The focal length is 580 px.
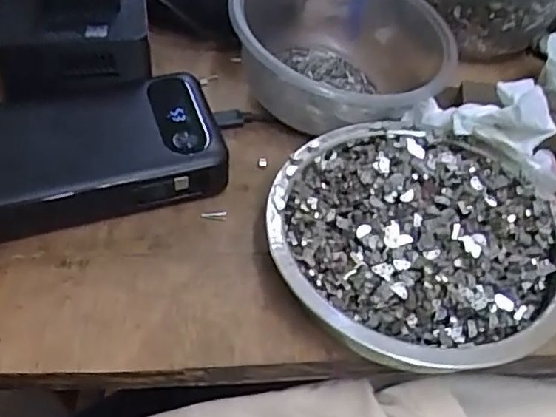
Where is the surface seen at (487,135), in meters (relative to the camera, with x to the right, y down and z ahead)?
(0.094, -0.033, 0.271)

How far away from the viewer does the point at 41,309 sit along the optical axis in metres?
0.234

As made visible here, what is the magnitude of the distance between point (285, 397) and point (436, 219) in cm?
9.9

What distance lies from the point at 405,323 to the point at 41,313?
0.477 ft

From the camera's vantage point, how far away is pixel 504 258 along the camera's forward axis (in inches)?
9.43

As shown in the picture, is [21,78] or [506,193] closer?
[506,193]

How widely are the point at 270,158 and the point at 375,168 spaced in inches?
2.35

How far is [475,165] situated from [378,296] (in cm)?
8.3

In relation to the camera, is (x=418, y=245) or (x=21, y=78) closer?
(x=418, y=245)

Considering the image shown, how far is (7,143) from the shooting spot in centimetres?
26.4

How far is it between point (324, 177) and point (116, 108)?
0.110m

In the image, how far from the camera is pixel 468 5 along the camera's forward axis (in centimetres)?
32.7

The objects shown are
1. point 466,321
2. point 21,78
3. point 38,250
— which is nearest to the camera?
point 466,321

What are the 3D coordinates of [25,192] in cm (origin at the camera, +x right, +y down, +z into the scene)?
(-10.8, -0.7, 24.4)

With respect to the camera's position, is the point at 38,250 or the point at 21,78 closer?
the point at 38,250

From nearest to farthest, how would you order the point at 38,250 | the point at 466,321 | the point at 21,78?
1. the point at 466,321
2. the point at 38,250
3. the point at 21,78

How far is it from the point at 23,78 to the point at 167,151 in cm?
9.3

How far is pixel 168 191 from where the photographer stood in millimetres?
269

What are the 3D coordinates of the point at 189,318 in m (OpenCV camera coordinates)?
(-0.036, 0.045, 0.236)

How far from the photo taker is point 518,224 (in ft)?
0.817

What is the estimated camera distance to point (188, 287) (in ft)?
0.806

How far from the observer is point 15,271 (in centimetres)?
24.6

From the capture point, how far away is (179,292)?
0.243 meters
